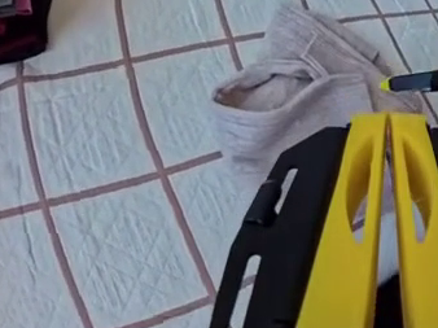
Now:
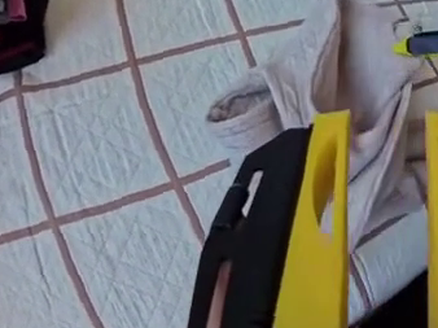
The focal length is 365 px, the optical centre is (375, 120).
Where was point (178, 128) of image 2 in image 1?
[166, 123]
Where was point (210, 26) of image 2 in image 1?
[202, 31]
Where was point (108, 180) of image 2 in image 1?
[98, 167]
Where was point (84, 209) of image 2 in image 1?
[74, 192]
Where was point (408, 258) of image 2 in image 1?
[382, 257]
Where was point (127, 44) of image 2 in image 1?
[123, 43]
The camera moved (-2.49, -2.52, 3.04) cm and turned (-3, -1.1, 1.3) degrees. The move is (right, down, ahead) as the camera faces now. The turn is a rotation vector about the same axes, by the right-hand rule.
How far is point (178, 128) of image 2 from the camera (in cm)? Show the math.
In image 1: (166, 123)
Lens distortion: too large to triangulate
Estimated depth ≈ 44.4 cm
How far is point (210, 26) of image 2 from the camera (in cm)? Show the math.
In image 1: (202, 31)
Lens distortion: too large to triangulate
Estimated depth ≈ 51.5 cm
